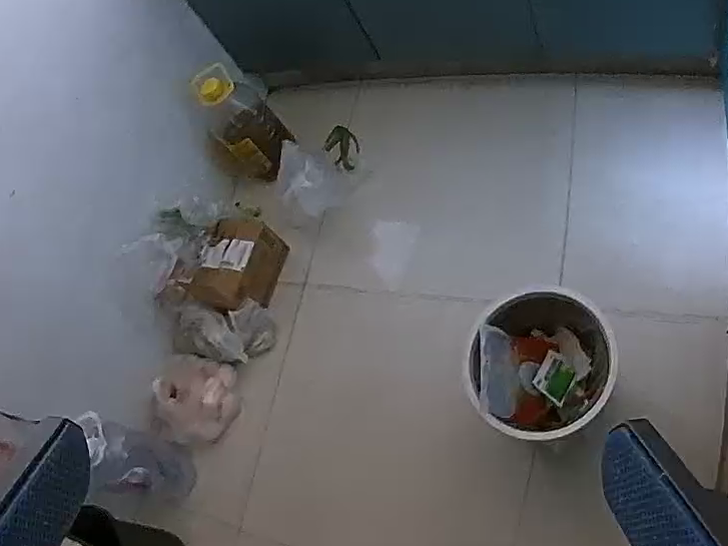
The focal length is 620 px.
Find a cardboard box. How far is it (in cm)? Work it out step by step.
Position in the image: (245, 255)
Opposite edges: (222, 309), (259, 220)
Span in pixels = √((259 - 222)² + (309 - 220)²) = 96 px
Real span ≈ 22.5 cm
Depth = focal length × real span / span in pixels = 620 × 22.5 / 96 = 145.3 cm
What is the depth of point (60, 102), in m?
1.154
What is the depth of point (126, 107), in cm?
132.0
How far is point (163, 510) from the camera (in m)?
1.367
